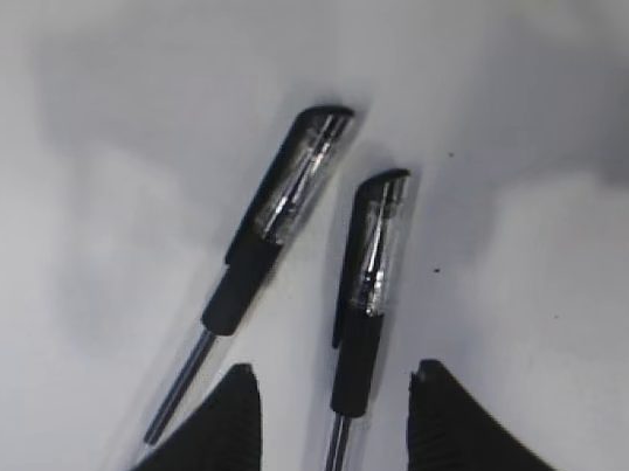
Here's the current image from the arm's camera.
**How far is the pen @ [298, 174] from where the picture was taken (centimeters)? A rough figure will do.**
14 centimetres.

**My camera shows the pen @ [298, 174]; should I move up or down in this frame to point straight at it?**
Up.

